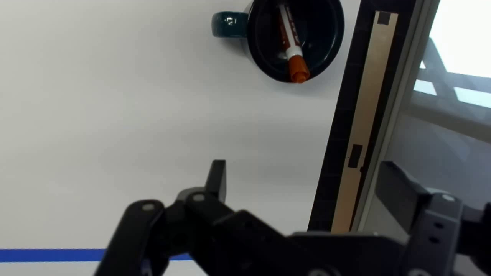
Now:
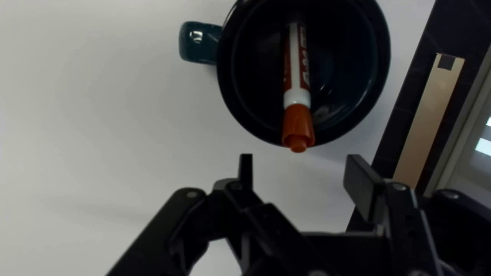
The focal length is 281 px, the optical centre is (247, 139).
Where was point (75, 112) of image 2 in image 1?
[128, 87]
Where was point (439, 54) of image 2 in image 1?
[377, 12]
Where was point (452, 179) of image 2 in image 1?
[398, 117]
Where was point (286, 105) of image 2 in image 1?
[289, 57]
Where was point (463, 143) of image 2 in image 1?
[404, 85]
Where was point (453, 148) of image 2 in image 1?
[397, 91]
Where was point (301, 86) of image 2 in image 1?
[296, 44]
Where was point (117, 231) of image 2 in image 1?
[168, 173]
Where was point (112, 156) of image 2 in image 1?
[159, 117]
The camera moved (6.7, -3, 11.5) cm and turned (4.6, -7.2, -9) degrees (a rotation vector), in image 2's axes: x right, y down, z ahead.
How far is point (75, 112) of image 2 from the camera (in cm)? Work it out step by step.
Match in image 1: (128, 87)
Lens distortion: small
Corrected for the turn = (128, 87) rotated by (-4.6, 7.2, 9) degrees = (176, 97)
Shift in x = 176 - 75 = 101 px
Pixels from centre = 176 - 247 = -71 px
Depth = (focal length · move right - pixels from centre · move ahead) / shift = (281 · 6.7 - (-71) · 11.5) / 101 = (1882.7 - (-816.5)) / 101 = 2699.2 / 101 = 26.7 cm
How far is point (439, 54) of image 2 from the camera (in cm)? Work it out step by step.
Match in image 1: (377, 12)
Lens distortion: small
Corrected for the turn = (377, 12) rotated by (-4.6, 7.2, 9) degrees = (436, 55)
Shift in x = 436 - 439 = -3 px, too small to triangulate
Estimated depth ≈ 100.8 cm
